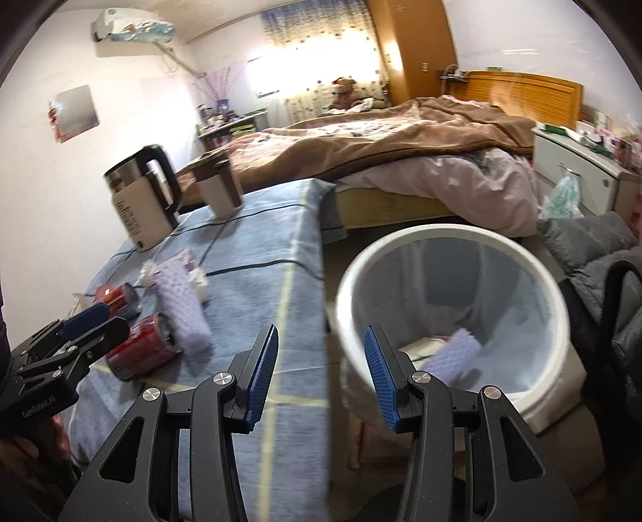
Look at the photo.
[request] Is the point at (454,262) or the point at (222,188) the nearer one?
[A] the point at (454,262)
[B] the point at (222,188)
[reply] A
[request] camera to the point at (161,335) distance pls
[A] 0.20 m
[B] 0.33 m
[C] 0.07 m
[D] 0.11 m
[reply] A
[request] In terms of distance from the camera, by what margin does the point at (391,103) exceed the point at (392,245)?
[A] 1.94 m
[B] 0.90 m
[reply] A
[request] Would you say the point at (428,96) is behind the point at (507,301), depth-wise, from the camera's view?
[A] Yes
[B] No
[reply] A
